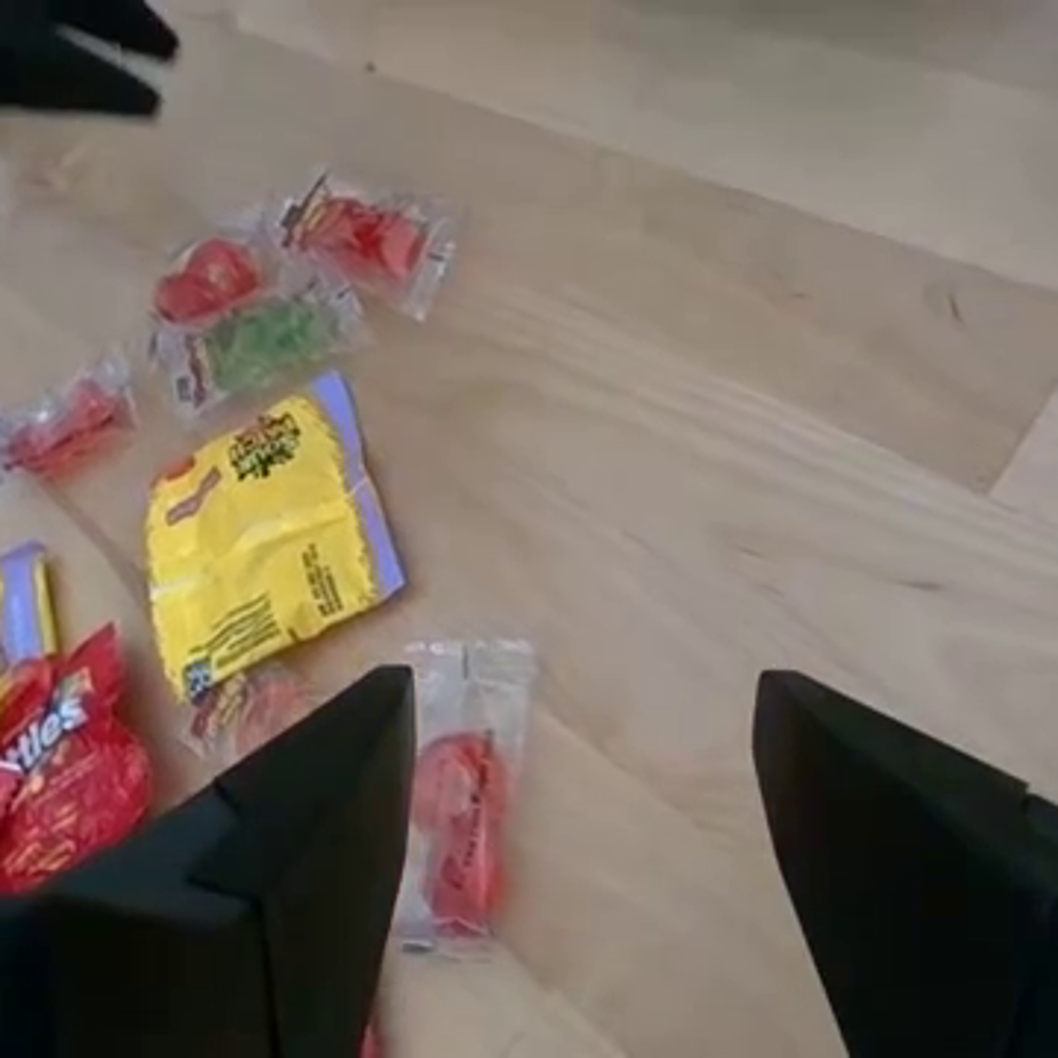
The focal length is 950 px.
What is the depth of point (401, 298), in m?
0.298
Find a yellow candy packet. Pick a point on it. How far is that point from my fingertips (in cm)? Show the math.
Where the fingertips would meet: pixel (590, 697), depth ≈ 10.9 cm
Yellow candy packet: pixel (265, 524), depth ≈ 27.6 cm
Ahead = object depth - fingertip depth = 27.6 - 10.9 = 16.7 cm
Right of the fingertips ≈ -7.8 cm
Down from the fingertips ≈ -2.2 cm
Straight-line distance = sqrt(ahead^2 + right^2 + down^2) = sqrt(16.7^2 + (-7.8)^2 + (-2.2)^2) = 18.6 cm
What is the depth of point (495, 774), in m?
0.230
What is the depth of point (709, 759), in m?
0.209
